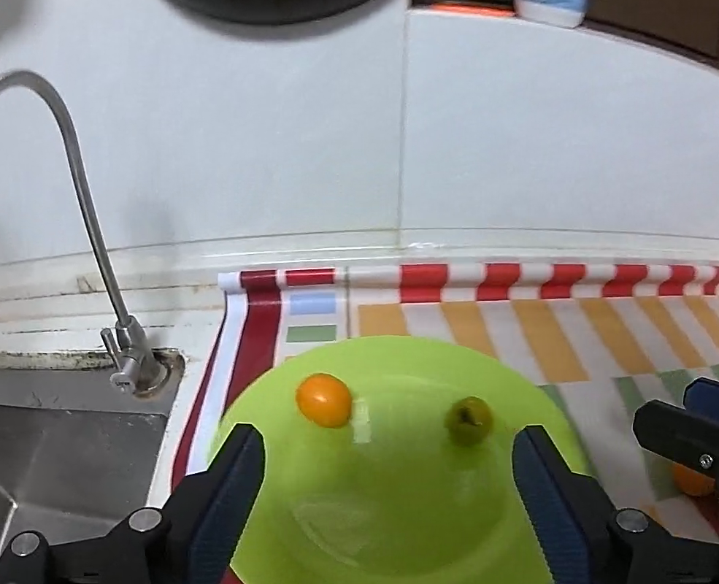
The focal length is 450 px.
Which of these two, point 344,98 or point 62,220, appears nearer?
point 344,98

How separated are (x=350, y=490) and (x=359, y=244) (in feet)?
0.712

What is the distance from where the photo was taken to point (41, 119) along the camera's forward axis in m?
0.299

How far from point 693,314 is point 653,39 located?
0.967ft

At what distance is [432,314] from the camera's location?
1.260 ft

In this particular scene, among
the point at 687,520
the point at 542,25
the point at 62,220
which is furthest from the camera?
the point at 62,220

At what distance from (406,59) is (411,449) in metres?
0.273

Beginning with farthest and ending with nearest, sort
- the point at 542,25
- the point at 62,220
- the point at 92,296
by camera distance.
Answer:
the point at 92,296 > the point at 62,220 > the point at 542,25

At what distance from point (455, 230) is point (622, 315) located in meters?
0.183

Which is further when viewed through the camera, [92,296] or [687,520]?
[92,296]

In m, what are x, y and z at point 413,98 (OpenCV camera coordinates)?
(0.039, -0.149, 0.319)

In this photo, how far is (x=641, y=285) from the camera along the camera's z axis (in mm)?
397

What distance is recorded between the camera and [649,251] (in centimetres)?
39.5

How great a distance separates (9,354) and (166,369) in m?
0.203

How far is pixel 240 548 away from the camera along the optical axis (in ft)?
0.632

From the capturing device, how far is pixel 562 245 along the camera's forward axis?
0.396m

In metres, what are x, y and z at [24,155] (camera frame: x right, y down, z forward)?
(-0.310, -0.129, 0.315)

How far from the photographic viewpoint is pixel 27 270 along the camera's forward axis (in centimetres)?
37.7

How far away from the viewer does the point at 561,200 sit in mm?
371

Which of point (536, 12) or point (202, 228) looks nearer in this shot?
point (536, 12)

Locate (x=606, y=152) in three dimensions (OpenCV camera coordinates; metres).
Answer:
(0.217, -0.128, 0.343)

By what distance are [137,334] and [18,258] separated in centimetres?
20.8

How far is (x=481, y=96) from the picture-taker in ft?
1.044
